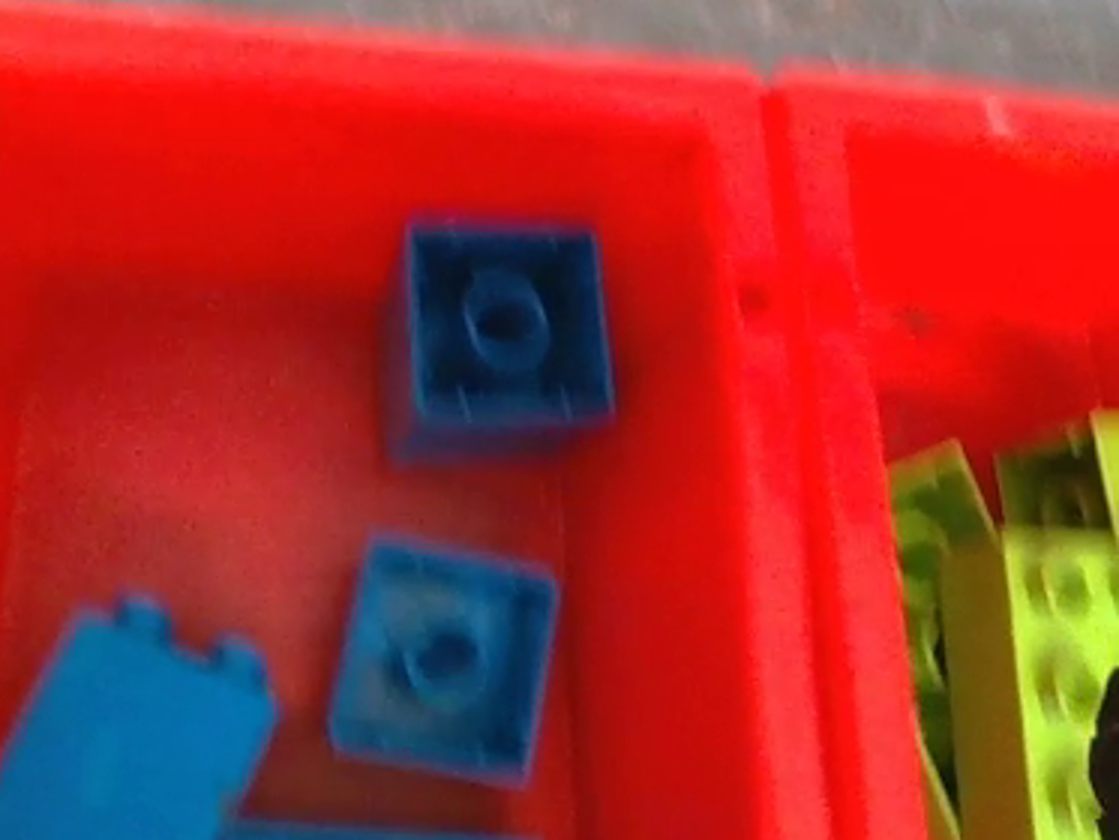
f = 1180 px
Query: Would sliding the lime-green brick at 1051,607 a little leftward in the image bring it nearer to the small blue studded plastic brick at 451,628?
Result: yes
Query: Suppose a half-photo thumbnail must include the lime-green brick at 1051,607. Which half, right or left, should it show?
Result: right
